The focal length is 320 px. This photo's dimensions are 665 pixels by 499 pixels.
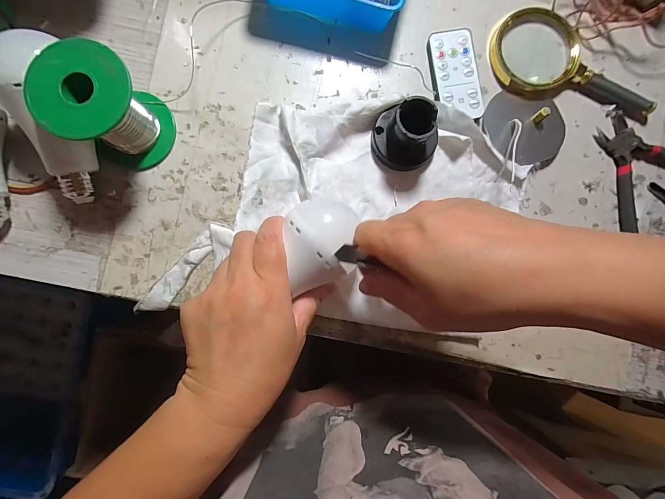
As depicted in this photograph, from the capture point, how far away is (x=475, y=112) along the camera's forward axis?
29.0 centimetres

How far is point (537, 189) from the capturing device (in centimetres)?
29.7

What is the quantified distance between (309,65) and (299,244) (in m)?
0.181

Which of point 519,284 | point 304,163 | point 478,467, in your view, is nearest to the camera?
point 519,284

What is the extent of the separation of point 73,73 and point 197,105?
0.089 m

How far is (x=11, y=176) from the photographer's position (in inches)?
10.87

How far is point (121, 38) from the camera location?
0.288m

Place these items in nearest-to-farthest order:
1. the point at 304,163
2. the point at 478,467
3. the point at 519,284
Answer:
the point at 519,284 < the point at 478,467 < the point at 304,163

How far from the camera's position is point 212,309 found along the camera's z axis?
202mm

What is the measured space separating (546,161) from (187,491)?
0.378 meters

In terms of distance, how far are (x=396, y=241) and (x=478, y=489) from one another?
0.481 feet

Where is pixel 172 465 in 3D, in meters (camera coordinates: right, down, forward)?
(-0.092, 0.125, 0.183)

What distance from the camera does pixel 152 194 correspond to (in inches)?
11.02

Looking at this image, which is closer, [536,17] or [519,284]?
[519,284]

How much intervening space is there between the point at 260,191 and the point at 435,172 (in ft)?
0.523

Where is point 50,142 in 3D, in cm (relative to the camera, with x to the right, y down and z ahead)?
(-21.6, -8.2, 24.4)

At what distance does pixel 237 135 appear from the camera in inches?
11.29

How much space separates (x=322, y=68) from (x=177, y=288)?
23.7 cm

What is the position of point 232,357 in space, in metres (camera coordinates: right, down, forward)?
(-0.061, 0.066, 0.193)

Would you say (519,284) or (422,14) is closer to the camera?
(519,284)

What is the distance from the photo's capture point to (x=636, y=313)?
0.124 meters

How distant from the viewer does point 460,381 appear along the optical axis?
409 mm
